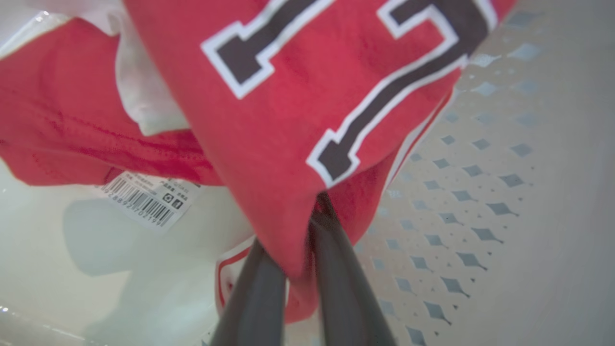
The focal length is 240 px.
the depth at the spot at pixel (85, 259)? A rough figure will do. ~13 cm
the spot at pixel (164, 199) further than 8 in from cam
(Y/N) N
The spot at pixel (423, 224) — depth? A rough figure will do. ~10 cm
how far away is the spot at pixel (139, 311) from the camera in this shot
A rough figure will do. ~15 cm
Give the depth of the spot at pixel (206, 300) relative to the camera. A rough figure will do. ~16 cm
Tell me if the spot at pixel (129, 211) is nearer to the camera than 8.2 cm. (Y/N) N
